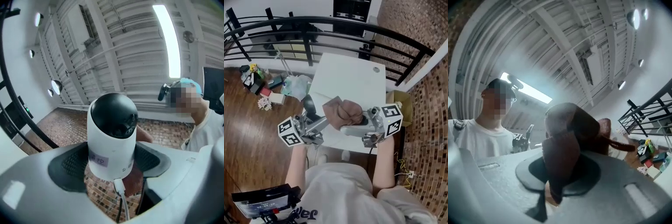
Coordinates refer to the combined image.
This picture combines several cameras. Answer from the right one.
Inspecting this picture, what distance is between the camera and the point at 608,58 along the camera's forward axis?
2.020m

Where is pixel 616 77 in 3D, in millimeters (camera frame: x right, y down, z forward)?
(3864, -2415, 3433)

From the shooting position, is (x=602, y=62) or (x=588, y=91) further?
(x=588, y=91)

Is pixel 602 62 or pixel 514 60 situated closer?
pixel 514 60

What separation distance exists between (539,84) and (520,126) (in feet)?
7.016

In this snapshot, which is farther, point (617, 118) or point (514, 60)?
point (617, 118)

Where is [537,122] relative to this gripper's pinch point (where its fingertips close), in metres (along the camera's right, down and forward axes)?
(-1.139, 0.480, 3.074)

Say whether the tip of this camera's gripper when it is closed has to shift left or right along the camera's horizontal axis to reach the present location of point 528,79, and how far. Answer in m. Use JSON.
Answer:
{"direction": "left", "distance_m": 0.806}

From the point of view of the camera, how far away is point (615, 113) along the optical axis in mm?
3451

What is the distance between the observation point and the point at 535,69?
1.412 meters

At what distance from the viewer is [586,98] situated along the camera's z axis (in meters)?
3.754

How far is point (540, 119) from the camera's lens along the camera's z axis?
3.125 meters

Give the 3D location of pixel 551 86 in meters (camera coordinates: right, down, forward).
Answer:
(-0.261, -0.826, 2.050)

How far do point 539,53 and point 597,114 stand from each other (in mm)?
4424

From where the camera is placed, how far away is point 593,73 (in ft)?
6.486

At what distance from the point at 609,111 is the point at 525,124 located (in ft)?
16.164

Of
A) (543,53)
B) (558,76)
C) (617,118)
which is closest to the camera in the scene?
(543,53)

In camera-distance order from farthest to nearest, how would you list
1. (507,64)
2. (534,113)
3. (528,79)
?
(534,113) → (528,79) → (507,64)

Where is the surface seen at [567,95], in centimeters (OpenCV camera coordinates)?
(30.5, -71.3, 274.2)

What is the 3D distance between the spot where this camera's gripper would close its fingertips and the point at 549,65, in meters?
1.903

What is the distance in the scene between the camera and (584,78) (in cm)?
200.9

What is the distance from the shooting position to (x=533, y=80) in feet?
5.324

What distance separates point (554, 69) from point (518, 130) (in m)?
3.030

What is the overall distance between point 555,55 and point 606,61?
2.433 m

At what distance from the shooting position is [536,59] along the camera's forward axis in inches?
49.37

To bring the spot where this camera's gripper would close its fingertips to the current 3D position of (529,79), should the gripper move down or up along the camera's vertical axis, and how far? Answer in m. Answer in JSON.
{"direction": "up", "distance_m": 0.901}

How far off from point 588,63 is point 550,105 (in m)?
2.010
